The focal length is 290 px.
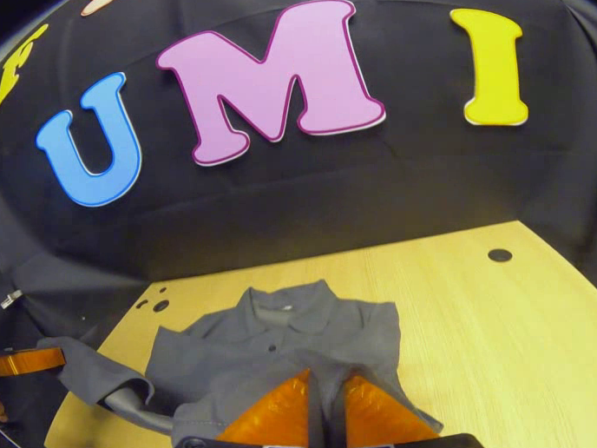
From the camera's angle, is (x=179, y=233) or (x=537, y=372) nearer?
(x=537, y=372)

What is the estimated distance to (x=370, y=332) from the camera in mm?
377

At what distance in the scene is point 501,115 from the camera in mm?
413

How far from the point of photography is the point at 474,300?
39.0cm

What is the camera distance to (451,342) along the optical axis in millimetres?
327

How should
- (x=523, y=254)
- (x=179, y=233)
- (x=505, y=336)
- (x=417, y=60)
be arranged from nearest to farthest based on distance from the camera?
(x=505, y=336), (x=417, y=60), (x=523, y=254), (x=179, y=233)

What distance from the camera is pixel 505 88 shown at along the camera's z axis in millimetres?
375

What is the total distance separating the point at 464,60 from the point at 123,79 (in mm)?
642

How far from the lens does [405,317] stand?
41.2 cm

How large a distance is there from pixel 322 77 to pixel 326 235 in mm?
383

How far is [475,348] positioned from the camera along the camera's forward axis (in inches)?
11.72

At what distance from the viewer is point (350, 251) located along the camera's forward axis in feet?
2.17

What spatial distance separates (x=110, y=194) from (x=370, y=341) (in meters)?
0.64

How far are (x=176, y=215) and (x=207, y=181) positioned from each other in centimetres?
13.1

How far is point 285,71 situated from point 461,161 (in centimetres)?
39.2

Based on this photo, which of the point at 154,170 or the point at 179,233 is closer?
the point at 154,170

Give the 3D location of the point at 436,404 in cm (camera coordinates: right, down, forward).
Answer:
(16.4, 24.5, 24.0)

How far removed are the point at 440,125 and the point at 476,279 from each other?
33.9cm

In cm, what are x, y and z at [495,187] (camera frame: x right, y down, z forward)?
(44.7, -10.8, 52.3)

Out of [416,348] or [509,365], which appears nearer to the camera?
[509,365]

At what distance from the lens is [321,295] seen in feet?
1.70

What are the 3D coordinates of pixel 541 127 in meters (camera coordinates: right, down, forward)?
(0.530, -0.273, 0.409)

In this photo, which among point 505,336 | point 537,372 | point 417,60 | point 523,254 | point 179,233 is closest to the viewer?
point 537,372
